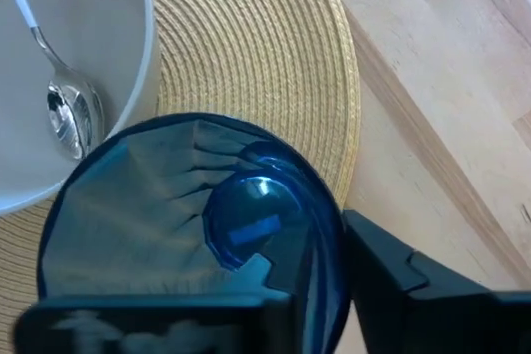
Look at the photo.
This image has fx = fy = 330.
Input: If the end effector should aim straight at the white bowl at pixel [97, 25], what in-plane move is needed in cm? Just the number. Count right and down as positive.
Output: (-13.7, -7.0)
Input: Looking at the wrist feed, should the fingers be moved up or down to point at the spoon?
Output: up
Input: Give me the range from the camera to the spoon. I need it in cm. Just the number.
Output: 19.0
